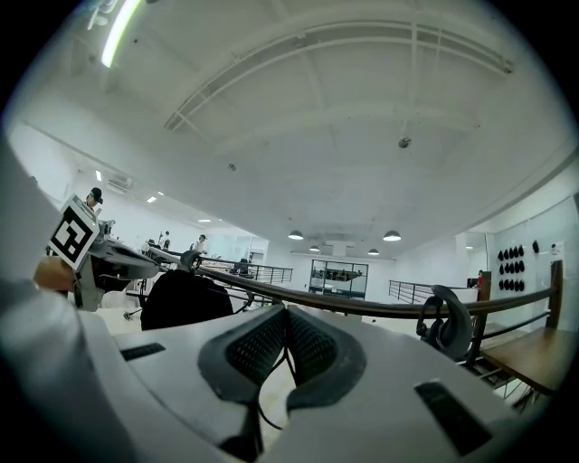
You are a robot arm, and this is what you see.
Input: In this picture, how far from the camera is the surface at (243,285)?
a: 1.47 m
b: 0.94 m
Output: b
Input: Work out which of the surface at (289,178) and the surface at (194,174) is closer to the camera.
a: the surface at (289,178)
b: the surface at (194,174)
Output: b
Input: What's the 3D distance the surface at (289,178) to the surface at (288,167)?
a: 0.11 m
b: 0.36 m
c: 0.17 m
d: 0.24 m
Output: b
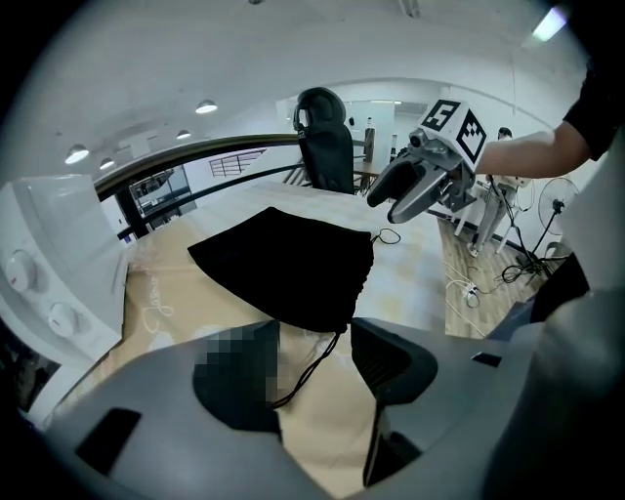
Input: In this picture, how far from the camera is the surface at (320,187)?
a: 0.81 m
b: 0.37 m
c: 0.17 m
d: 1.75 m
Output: a
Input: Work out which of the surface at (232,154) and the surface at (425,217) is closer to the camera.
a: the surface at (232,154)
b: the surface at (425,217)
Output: b
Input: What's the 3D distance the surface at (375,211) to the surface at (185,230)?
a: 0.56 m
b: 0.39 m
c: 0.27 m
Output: a
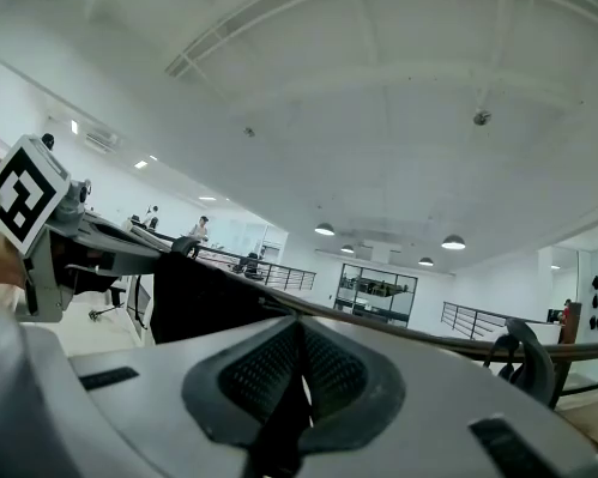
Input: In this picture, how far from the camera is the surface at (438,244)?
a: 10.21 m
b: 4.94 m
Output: b
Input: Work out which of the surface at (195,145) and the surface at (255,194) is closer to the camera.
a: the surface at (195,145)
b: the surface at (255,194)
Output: a
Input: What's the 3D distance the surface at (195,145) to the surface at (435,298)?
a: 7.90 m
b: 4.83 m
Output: a
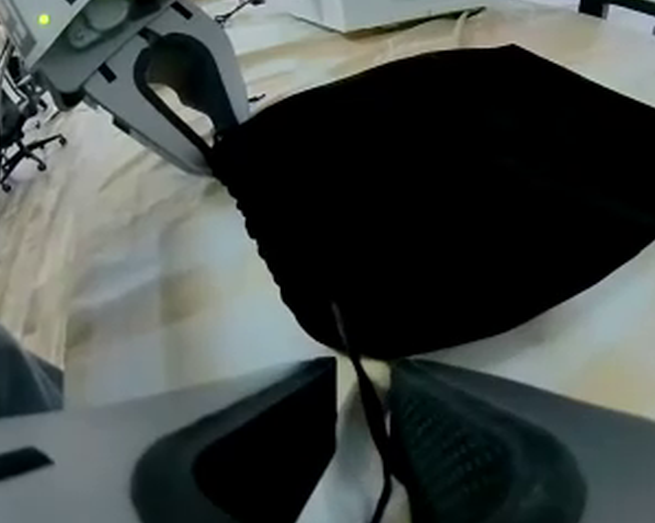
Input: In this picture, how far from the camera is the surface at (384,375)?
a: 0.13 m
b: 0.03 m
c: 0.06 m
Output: a
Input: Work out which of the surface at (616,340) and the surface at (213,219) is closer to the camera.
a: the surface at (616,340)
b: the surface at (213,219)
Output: a
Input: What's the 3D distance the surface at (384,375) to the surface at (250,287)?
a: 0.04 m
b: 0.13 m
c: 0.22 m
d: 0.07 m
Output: d
